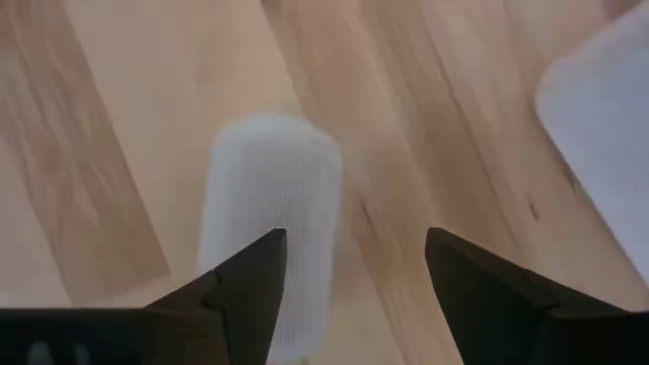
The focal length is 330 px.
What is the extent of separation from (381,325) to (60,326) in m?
0.149

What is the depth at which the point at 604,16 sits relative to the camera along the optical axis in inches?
7.01

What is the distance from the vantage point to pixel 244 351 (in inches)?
2.70

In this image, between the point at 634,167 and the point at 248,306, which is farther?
the point at 634,167

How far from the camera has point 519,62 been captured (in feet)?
0.568

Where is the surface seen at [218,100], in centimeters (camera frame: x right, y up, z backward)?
(-5.2, 4.1, -15.9)

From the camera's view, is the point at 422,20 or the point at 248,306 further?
the point at 422,20

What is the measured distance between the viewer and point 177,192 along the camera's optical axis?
15.6 cm

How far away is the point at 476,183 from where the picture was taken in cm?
16.9

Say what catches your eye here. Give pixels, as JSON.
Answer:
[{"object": "small white roll", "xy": [270, 203]}]

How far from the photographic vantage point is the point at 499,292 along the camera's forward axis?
6.8 cm

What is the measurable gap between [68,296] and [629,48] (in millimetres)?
300

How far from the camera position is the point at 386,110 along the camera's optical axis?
6.55 inches

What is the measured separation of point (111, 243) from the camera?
0.153 metres

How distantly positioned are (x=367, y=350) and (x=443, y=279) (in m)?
0.089

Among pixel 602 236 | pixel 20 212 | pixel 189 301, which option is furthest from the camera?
pixel 602 236

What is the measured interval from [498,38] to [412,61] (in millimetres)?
49

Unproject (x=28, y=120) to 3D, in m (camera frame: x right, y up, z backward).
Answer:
(-0.138, 0.030, -0.151)
